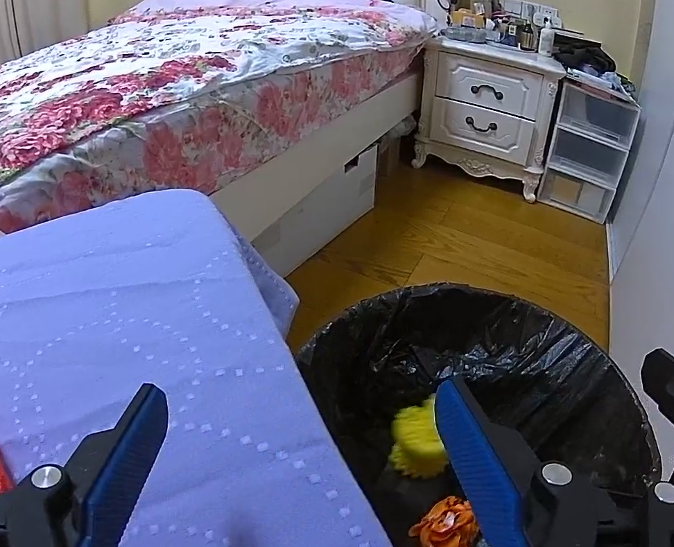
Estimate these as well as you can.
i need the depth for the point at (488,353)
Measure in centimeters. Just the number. 33.8
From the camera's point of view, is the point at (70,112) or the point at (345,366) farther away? point at (70,112)
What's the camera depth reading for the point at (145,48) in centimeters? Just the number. 90.3
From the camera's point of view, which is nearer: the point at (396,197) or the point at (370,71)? point at (370,71)
